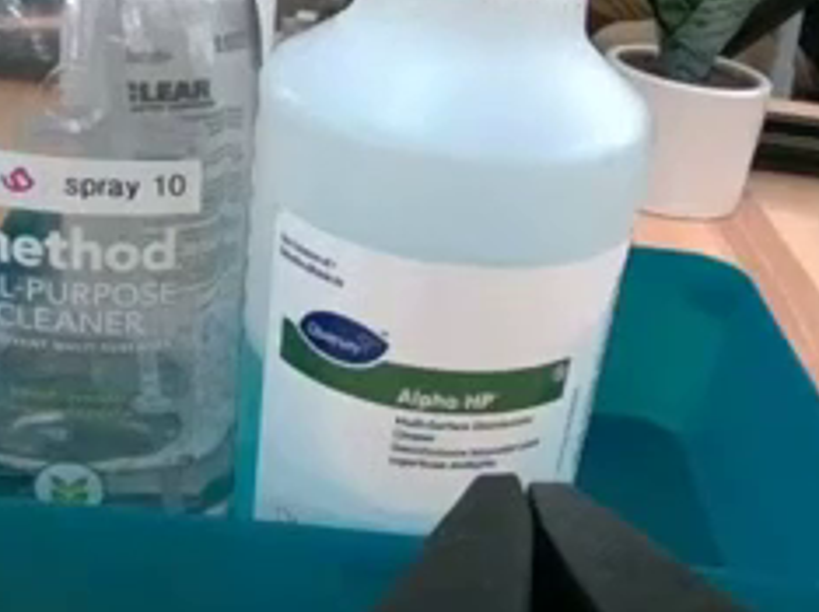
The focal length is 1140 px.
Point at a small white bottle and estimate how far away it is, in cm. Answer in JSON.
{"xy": [449, 173], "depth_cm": 21.6}
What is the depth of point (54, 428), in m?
0.269
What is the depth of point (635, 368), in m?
0.434
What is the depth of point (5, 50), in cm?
22.8
